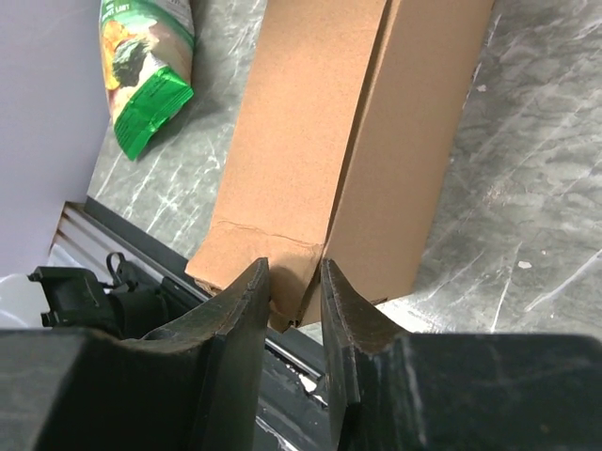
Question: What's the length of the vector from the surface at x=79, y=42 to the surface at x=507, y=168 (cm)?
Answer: 59.1

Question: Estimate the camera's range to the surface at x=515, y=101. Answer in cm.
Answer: 28.0

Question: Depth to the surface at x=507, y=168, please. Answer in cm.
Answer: 27.8

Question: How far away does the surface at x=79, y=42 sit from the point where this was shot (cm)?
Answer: 53.3

